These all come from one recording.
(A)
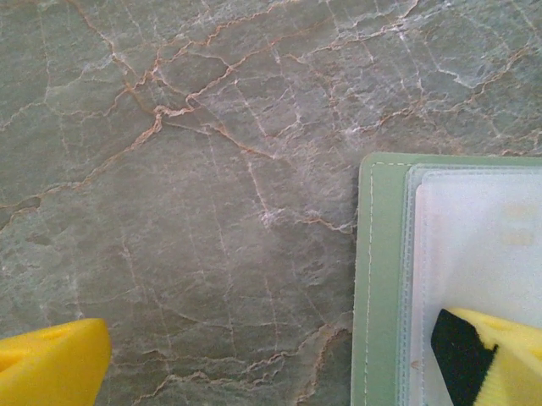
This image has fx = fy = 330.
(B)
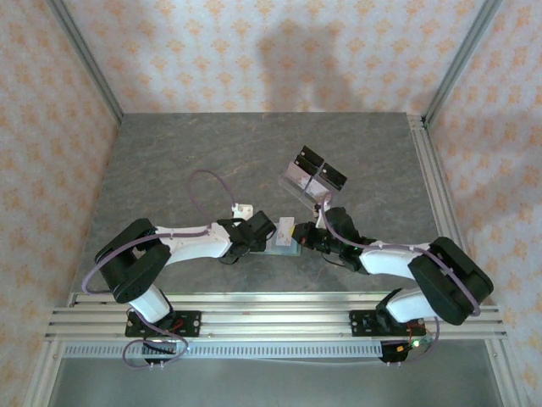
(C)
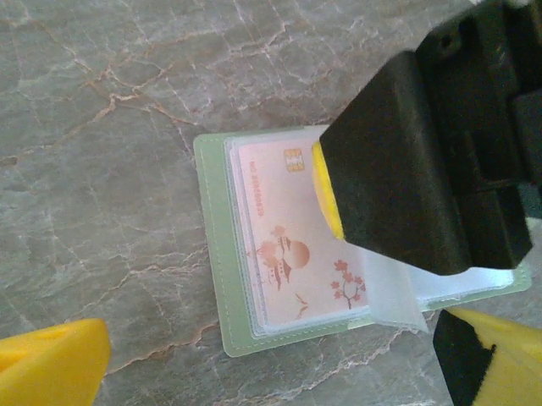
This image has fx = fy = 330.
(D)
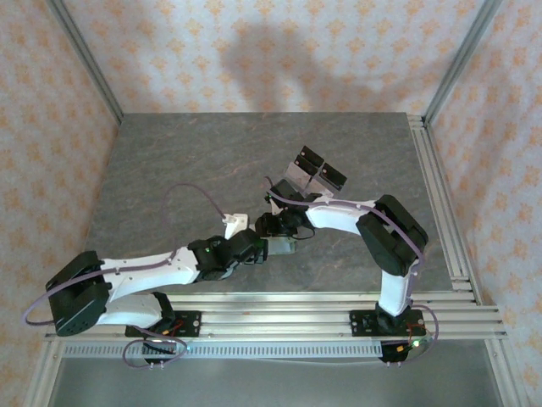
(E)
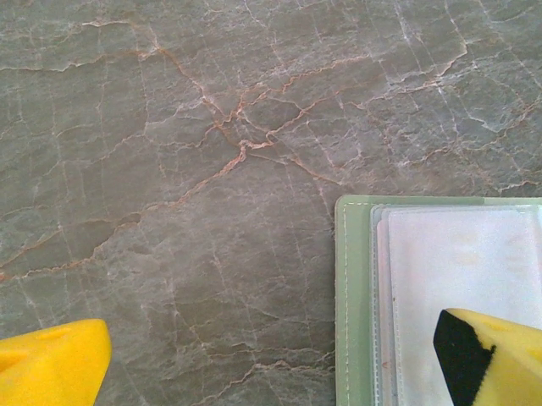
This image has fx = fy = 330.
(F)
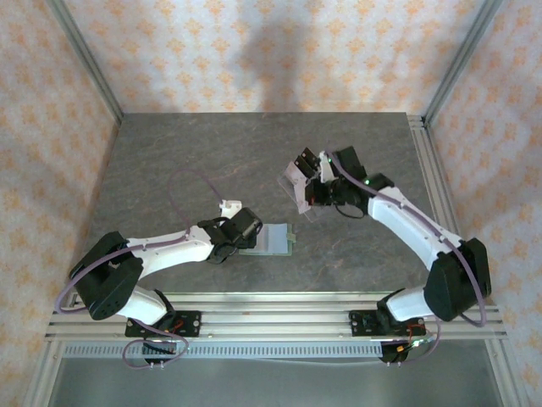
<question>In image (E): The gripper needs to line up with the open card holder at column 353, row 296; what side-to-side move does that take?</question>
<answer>Close to 0.033 meters to the right.</answer>
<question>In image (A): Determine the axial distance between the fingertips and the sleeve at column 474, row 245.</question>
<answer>0.012 meters forward.</answer>
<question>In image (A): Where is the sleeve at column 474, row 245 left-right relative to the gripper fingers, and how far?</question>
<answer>It comes to 0.058 meters to the right.</answer>
